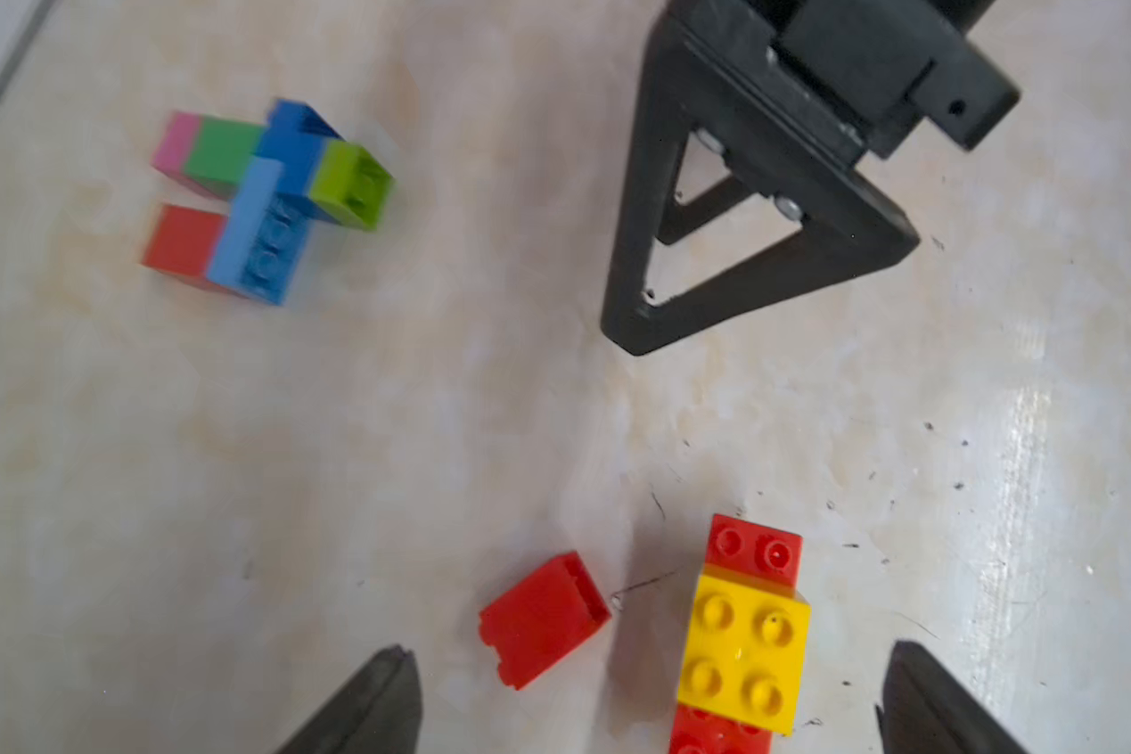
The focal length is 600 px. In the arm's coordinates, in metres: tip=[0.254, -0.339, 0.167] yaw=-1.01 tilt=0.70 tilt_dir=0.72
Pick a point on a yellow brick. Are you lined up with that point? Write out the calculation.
Yellow brick: pixel (743, 657)
Spot straight below the gripper: (692, 563)
Error right in the image: about 0.019 m
Error up in the image: about -0.013 m
Image right, in the arm's axes = (cos(yaw), sin(yaw)) = (cos(-1.01), sin(-1.01)) = (0.532, -0.847)
Image up, in the arm's axes = (-sin(yaw), cos(yaw)) = (0.847, 0.532)
Move = error right * image right + error up * image up = 0.019 * (0.532, -0.847) + (-0.013) * (0.847, 0.532) = (-0.001, -0.023) m
New position = tip + move = (0.254, -0.339) + (-0.001, -0.023) = (0.253, -0.362) m
Distance to move = sqrt((-0.001)^2 + (-0.023)^2) = 0.023 m
Lined up (within 0.02 m)? 0.023 >= 0.02, so no
